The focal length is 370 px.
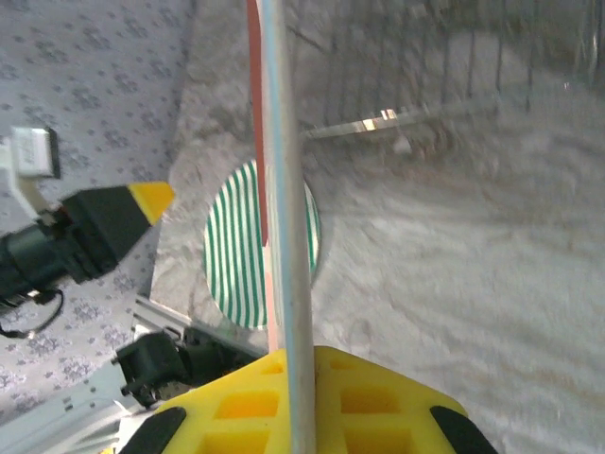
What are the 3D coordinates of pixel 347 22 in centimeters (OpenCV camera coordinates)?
(5.9, -27.7, 49.5)

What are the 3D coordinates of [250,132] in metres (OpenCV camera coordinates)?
(-0.088, -0.155, 0.605)

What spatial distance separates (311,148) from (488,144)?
0.755 feet

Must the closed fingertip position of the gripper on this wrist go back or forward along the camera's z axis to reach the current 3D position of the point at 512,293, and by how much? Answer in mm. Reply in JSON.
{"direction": "forward", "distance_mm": 234}

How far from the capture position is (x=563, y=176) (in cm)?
31.3

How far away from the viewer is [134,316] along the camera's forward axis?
31.22 inches

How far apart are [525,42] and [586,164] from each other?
0.132 metres

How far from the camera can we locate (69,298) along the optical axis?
70.0cm

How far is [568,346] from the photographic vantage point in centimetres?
29.7

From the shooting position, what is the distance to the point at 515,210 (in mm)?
335

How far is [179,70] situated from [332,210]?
0.574 m

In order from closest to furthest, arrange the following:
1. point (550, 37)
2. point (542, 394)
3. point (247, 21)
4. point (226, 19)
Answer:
point (542, 394) → point (550, 37) → point (247, 21) → point (226, 19)

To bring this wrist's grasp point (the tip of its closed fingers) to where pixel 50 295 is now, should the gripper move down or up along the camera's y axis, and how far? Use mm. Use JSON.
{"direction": "down", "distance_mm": 22}

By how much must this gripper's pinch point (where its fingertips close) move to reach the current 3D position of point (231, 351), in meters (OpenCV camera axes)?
(-0.112, 0.153, 0.467)

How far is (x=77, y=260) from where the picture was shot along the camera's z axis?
27.3 centimetres

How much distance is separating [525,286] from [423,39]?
11.37 inches

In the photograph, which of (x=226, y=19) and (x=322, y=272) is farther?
(x=226, y=19)

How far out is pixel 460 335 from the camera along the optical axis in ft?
1.155

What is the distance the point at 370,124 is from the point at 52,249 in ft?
1.157

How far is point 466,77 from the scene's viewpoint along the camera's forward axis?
37.9 centimetres

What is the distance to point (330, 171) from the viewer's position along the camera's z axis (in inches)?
19.03

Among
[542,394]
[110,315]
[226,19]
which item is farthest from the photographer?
[110,315]

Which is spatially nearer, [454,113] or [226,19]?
[454,113]

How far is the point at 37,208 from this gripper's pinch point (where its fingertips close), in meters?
0.293

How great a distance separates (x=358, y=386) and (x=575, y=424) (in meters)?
0.322

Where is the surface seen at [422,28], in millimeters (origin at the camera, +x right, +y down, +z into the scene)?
(136, -228, 420)

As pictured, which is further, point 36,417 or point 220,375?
point 220,375
